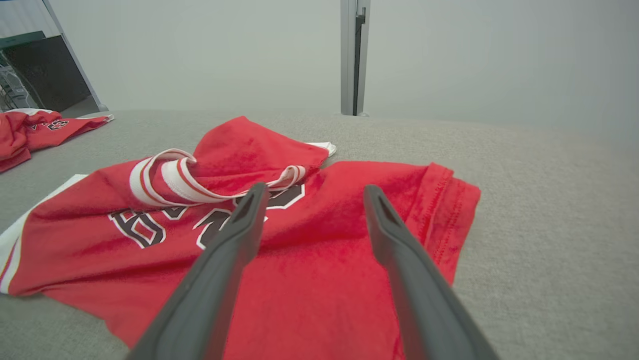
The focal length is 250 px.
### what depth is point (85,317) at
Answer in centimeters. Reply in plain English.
In camera coordinates, point (85,317) has a depth of 16.1 centimeters.

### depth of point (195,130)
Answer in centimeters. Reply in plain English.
Looking through the camera, point (195,130) is about 38.2 centimeters away.

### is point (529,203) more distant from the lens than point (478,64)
no

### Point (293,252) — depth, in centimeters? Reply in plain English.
The camera is separated from point (293,252) by 19.0 centimeters.

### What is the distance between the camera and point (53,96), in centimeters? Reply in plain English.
The camera sees point (53,96) at a depth of 156.0 centimeters.

